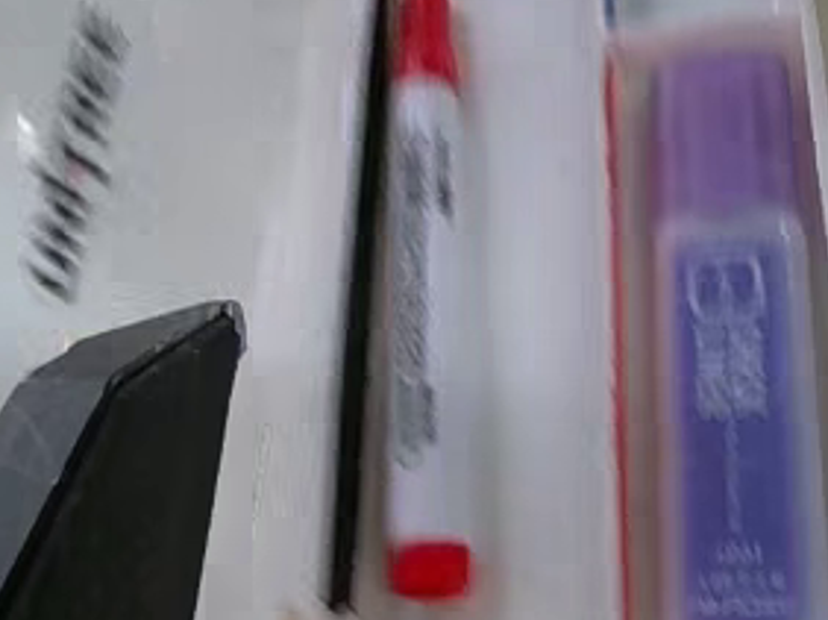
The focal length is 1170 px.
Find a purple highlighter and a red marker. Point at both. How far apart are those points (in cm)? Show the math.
Purple highlighter: pixel (747, 597), depth ~ 16.6 cm
Red marker: pixel (427, 515), depth ~ 18.8 cm
Difference across the image ~ 4.8 cm
Depth difference = 18.8 - 16.6 = 2.2 cm
Straight-line distance = sqrt(difference across the image**2 + depth difference**2) = sqrt(4.8**2 + 2.2**2) = 5.3 cm
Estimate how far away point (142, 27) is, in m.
0.206
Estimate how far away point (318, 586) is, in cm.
18.7
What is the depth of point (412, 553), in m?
0.183
